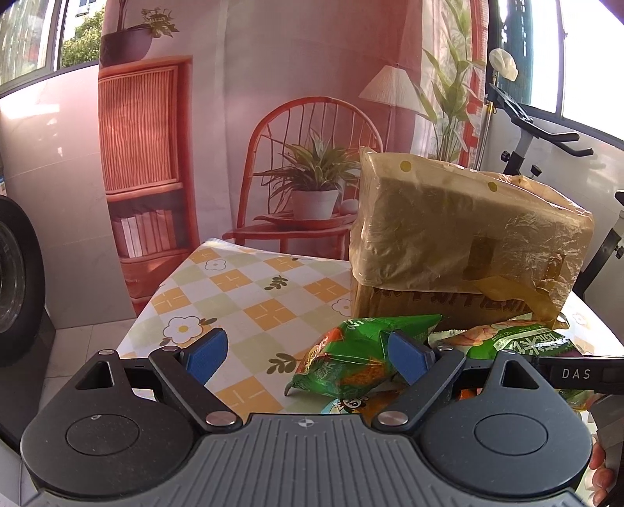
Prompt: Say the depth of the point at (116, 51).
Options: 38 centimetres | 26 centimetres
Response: 38 centimetres

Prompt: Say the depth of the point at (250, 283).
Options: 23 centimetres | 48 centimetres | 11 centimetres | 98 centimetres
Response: 48 centimetres

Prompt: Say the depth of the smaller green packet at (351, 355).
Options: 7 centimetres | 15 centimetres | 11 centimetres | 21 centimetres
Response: 21 centimetres

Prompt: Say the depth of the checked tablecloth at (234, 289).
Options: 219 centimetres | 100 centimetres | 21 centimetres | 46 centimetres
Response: 46 centimetres

